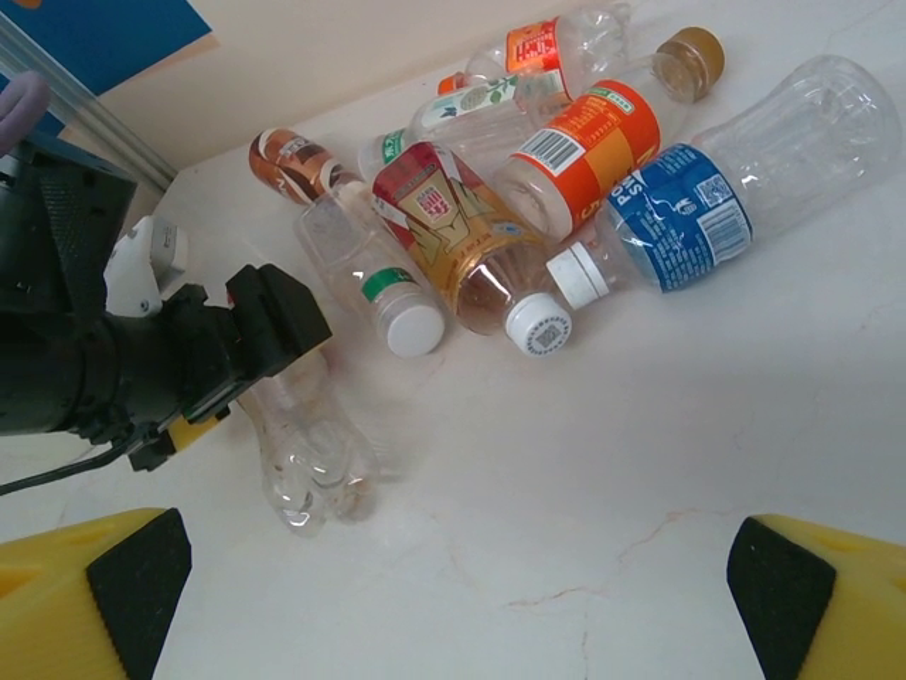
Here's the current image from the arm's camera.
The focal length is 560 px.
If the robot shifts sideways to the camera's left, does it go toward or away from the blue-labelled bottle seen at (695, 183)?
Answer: away from
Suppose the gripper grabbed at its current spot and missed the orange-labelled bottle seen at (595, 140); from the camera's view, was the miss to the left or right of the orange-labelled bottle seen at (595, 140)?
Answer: left
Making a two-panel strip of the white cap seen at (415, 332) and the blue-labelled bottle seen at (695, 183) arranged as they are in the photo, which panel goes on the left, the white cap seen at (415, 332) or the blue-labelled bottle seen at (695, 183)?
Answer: the white cap
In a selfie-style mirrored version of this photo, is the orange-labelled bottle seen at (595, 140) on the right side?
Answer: no
